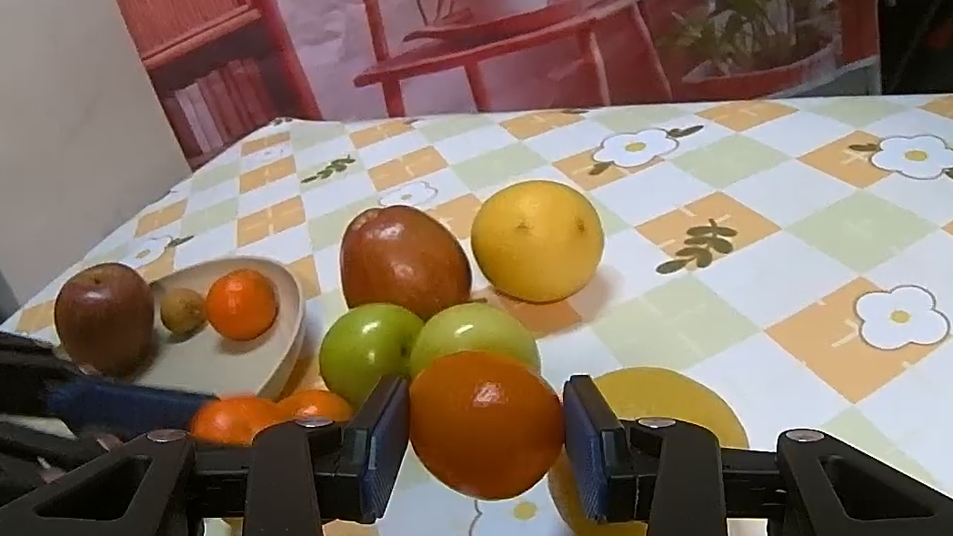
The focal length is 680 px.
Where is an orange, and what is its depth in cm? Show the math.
Location: (484, 416)
Opposite edges: (486, 352), (486, 499)
Size in pixels = 499 − 352 = 147 px
True size ≈ 3.3 cm
Distance = focal length × true size ÷ size in pixels = 680 × 3.3 ÷ 147 = 15.3 cm
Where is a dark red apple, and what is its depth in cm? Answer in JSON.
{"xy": [105, 305], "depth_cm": 33.3}
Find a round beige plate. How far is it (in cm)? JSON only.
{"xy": [206, 362], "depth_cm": 34.3}
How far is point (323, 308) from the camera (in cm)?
36.9
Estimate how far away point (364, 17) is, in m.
0.92
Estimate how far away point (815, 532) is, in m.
0.06
